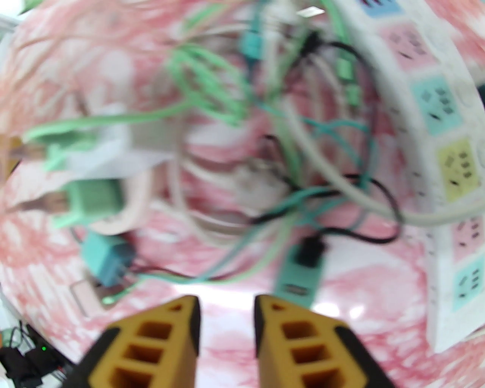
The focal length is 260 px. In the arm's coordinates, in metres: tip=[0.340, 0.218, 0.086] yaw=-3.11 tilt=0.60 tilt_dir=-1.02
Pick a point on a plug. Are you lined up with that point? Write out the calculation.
Plug: pixel (108, 256)
Spot straight below the gripper: (270, 257)
Error right in the picture ≈ -0.126 m
Error up in the picture ≈ -0.007 m
Picture right, in the arm's axes = (cos(yaw), sin(yaw)) = (cos(-3.11), sin(-3.11)) = (-1.000, -0.032)
Picture up, in the arm's axes = (-sin(yaw), cos(yaw)) = (0.032, -1.000)
Move = error right × picture right + error up × picture up = -0.126 × (-1.000, -0.032) + (-0.007) × (0.032, -1.000) = (0.126, 0.011) m
Goal = tip + move = (0.340, 0.218) + (0.126, 0.011) = (0.466, 0.229) m
Length of the move = √(0.126² + 0.011²) = 0.126 m
Lined up (within 0.02 m)? 0.126 ≥ 0.02, so no
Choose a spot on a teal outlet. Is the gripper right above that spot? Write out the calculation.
Teal outlet: pixel (432, 107)
Spot straight below the gripper: (270, 257)
Error right in the picture ≈ 0.112 m
Error up in the picture ≈ 0.095 m
Picture right, in the arm's axes = (cos(yaw), sin(yaw)) = (cos(-3.11), sin(-3.11)) = (-1.000, -0.032)
Picture up, in the arm's axes = (-sin(yaw), cos(yaw)) = (0.032, -1.000)
Move = error right × picture right + error up × picture up = 0.112 × (-1.000, -0.032) + 0.095 × (0.032, -1.000) = (-0.109, -0.099) m
Goal = tip + move = (0.340, 0.218) + (-0.109, -0.099) = (0.231, 0.119) m
Length of the move = √((-0.109)² + (-0.099)²) = 0.147 m
Lined up (within 0.02 m)? 0.147 ≥ 0.02, so no
